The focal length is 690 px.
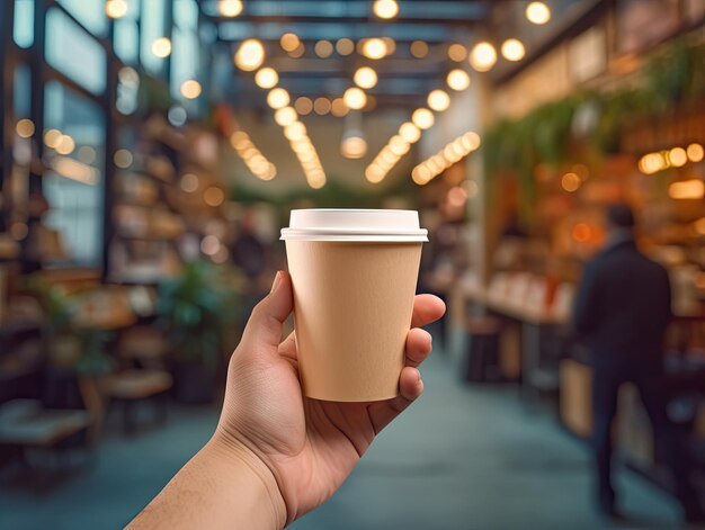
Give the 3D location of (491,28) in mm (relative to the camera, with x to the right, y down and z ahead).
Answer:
(1750, -2975, 8656)

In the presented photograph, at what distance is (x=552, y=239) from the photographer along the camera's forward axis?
8.23 metres

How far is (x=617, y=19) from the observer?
6254mm

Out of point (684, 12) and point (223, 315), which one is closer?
point (684, 12)

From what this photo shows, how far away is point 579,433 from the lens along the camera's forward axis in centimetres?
512

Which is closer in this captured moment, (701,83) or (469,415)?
(701,83)

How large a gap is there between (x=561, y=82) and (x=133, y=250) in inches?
209

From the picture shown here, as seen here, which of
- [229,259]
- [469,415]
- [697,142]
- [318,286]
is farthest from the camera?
[229,259]

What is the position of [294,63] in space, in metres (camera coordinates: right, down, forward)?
(-0.96, -3.35, 11.45)

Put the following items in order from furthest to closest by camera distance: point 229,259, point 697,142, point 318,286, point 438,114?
point 438,114
point 229,259
point 697,142
point 318,286

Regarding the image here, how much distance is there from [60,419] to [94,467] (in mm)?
377

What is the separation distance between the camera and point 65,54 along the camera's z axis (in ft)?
19.5

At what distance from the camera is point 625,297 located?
3678 mm

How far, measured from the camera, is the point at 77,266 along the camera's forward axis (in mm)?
6590

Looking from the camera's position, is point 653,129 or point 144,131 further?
point 144,131

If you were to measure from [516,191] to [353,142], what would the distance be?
438 centimetres

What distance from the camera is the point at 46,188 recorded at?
5.28m

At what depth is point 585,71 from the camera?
22.8 ft

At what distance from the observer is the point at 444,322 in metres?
9.83

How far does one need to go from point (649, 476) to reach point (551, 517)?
0.87m

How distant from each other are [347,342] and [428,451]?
395 cm

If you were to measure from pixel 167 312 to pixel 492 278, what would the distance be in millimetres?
4074

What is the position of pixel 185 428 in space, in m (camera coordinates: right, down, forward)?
(-1.30, 1.27, 5.35)
